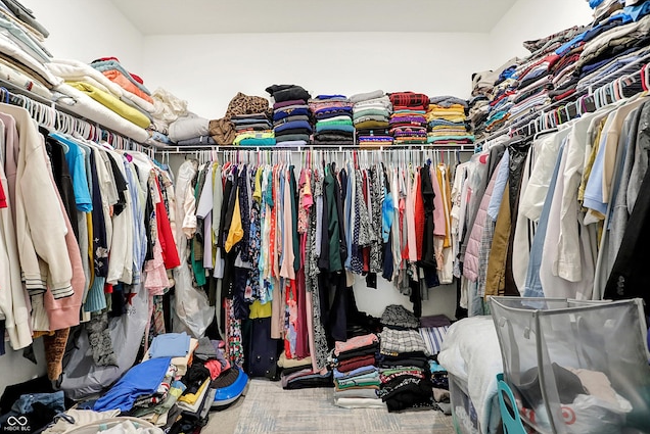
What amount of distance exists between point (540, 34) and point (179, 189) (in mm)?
3011

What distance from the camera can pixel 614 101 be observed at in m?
1.29

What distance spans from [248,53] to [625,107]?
112 inches

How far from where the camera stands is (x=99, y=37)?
2437 millimetres

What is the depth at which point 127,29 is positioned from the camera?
2758mm

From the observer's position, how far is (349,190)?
2479 mm

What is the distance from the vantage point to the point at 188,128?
270cm

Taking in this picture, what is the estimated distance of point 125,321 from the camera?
2.01 m

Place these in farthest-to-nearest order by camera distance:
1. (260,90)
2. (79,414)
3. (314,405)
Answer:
1. (260,90)
2. (314,405)
3. (79,414)

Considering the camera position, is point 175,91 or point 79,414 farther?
point 175,91

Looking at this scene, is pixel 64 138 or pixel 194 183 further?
pixel 194 183

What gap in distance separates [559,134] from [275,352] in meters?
2.43

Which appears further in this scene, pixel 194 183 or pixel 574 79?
pixel 194 183

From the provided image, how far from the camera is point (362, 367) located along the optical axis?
7.76 ft

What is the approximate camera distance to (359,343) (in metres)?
2.45

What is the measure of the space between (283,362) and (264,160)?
67.1 inches

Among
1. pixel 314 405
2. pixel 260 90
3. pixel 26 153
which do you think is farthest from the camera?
pixel 260 90

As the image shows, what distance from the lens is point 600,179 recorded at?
1091 mm

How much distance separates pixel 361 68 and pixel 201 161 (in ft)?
5.68

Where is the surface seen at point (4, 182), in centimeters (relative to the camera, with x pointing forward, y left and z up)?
(114, 117, 13)

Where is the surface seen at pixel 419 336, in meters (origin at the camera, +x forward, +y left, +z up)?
(2.52, -0.76, -0.96)

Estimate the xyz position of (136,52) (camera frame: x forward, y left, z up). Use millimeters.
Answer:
(2900, 1746, 1523)

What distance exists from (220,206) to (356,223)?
1.08 metres
